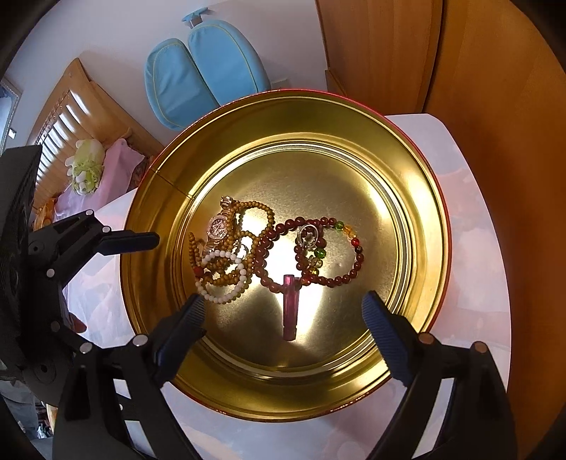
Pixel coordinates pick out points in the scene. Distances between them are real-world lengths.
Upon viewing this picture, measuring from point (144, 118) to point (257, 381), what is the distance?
1.346m

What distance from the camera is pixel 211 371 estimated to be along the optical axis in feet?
0.525

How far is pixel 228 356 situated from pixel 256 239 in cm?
12.2

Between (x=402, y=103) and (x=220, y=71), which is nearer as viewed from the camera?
(x=402, y=103)

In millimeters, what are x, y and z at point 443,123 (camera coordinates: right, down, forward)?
(277, -197, 267)

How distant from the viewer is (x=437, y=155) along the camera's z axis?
199mm

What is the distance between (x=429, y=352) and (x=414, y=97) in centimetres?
42.5

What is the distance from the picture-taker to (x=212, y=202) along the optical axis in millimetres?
244

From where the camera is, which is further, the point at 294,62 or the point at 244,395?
the point at 294,62

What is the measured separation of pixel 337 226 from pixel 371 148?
83 millimetres

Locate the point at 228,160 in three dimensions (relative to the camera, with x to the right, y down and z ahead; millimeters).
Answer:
(-69, -91, 243)

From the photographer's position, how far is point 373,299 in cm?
10.3

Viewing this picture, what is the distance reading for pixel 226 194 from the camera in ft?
0.794

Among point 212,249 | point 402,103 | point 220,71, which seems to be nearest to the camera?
point 212,249

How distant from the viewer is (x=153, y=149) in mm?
1046

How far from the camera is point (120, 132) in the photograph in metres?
0.808

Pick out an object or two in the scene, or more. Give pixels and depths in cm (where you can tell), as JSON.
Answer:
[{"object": "white cloth-covered table", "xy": [470, 283]}, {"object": "tan wooden bead strand", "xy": [263, 212]}, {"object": "purple tube", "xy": [290, 308], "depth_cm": 18.5}, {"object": "dark red bead bracelet", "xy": [348, 276]}, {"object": "blue chair", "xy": [198, 71], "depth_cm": 53.2}, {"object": "silver ring", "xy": [307, 234]}]

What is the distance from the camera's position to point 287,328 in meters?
0.183
